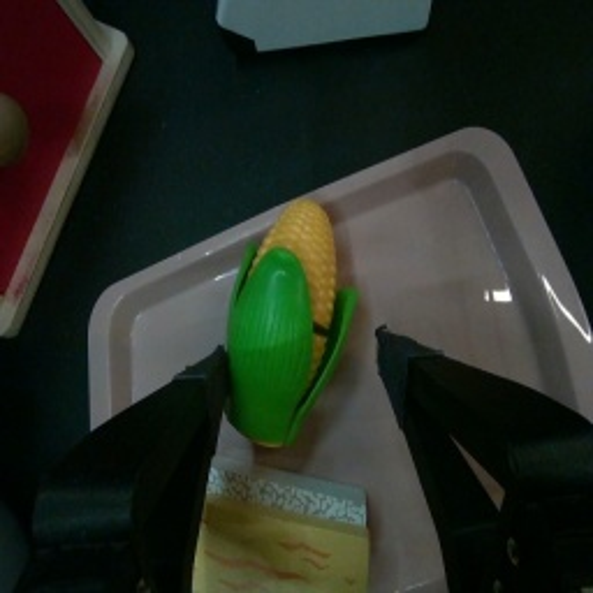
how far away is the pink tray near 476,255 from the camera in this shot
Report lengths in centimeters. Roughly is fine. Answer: The depth is 18 cm.
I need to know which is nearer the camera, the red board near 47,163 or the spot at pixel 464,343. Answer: the spot at pixel 464,343
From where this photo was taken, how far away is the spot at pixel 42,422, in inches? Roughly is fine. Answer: About 8 in.
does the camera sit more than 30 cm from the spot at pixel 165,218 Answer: no
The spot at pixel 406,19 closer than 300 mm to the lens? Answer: yes
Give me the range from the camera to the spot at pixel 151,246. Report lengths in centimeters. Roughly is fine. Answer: I'd estimate 21 cm.
